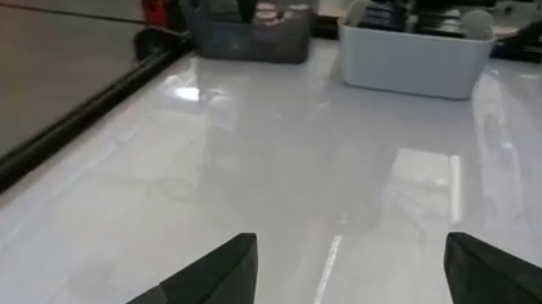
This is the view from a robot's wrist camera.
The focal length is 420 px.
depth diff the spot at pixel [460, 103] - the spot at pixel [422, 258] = 20.5 centimetres
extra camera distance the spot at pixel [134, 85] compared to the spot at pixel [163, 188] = 17.5 centimetres
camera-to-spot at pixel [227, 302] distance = 8.0 centimetres
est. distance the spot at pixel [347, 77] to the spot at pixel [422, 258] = 30.2 centimetres
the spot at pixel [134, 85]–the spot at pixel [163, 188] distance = 22.7 centimetres
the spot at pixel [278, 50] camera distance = 62.2 centimetres
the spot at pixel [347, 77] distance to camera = 55.6 centimetres
